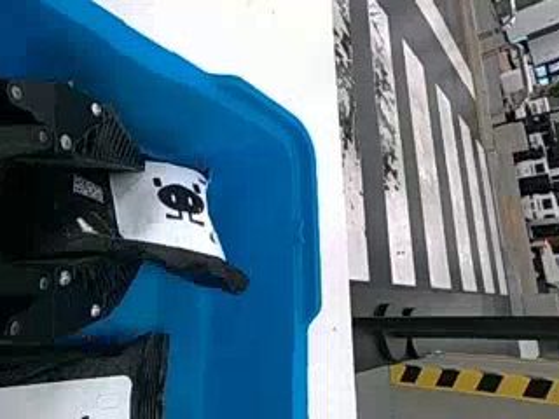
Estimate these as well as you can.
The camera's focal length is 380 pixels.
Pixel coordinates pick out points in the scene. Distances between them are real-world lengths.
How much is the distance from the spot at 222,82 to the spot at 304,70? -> approximately 23.9 centimetres
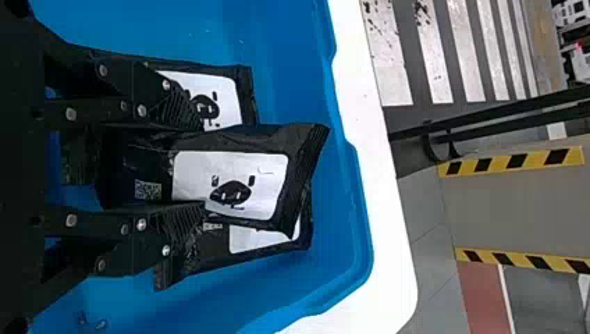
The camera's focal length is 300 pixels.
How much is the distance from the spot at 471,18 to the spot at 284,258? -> approximately 376.9 centimetres
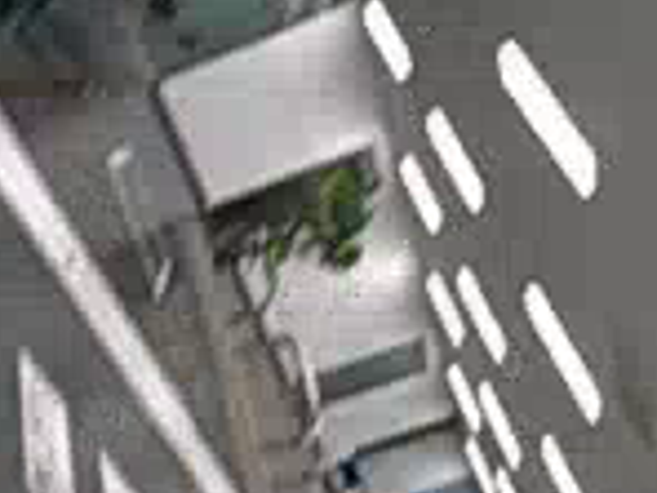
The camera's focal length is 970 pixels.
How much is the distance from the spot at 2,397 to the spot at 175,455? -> approximately 231.2 centimetres
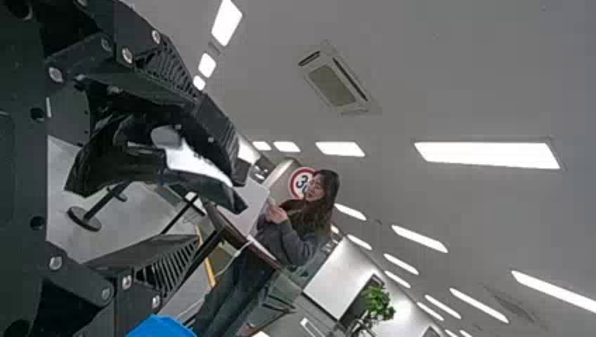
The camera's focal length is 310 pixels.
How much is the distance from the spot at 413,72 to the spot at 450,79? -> approximately 30.7 centimetres
